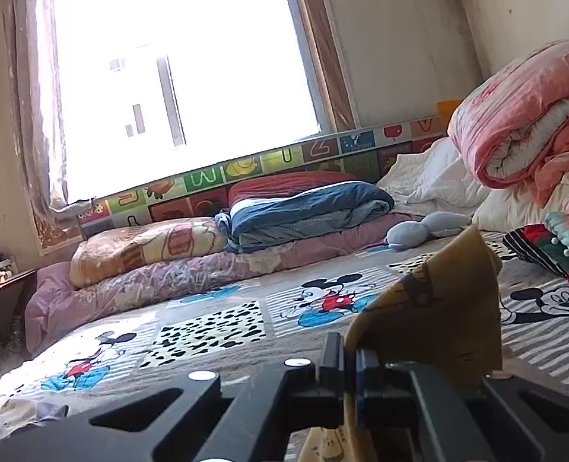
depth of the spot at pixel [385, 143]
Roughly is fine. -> About 190 centimeters.
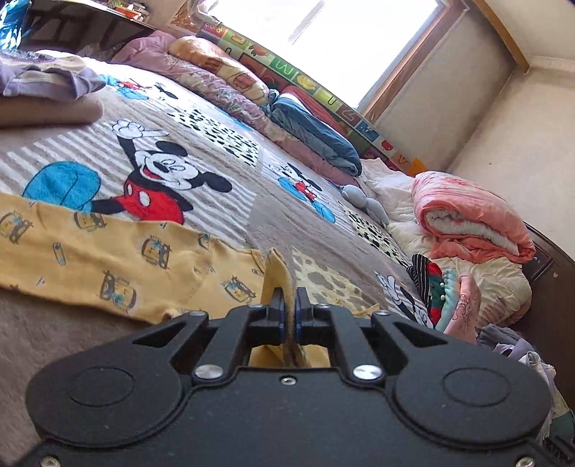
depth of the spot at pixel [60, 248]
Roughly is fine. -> About 14 centimeters.
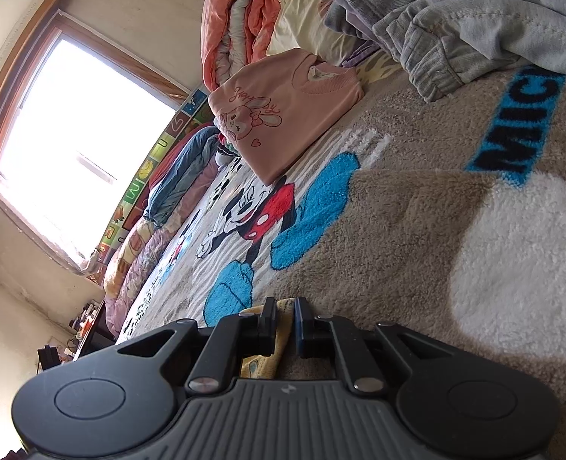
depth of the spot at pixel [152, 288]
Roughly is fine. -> About 90 centimeters.
